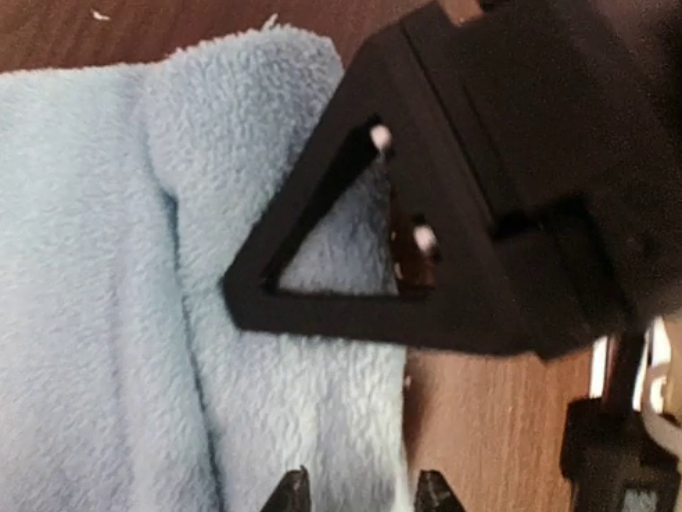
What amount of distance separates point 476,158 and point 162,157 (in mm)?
94

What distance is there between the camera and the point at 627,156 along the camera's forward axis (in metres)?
0.046

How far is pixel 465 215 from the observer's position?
0.073m

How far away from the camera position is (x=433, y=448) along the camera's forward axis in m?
0.159

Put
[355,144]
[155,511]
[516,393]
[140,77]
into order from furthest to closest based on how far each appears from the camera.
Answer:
[516,393]
[140,77]
[155,511]
[355,144]

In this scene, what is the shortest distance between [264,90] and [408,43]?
0.188 ft

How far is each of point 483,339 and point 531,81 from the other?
4.3 centimetres

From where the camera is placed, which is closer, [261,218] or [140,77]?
[261,218]

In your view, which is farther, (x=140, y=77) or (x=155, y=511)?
(x=140, y=77)

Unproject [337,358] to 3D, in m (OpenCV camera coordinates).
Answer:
(-0.001, 0.028, 0.124)

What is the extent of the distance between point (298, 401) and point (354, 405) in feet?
0.050

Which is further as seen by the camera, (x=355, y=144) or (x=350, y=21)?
(x=350, y=21)

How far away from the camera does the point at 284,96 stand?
12.3cm

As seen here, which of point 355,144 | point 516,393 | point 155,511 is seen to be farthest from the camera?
point 516,393

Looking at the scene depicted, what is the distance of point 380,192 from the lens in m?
0.121

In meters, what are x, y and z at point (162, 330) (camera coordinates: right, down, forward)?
(-0.051, 0.022, 0.127)

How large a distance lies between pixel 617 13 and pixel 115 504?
0.175m

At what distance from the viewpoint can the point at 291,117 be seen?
0.123 metres

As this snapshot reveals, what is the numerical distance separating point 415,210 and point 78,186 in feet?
0.360

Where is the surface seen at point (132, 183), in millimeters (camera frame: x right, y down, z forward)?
(-66, -22, 136)

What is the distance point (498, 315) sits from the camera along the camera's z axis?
0.235 feet

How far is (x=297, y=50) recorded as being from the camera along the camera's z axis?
0.404 feet

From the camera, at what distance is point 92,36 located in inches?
5.65
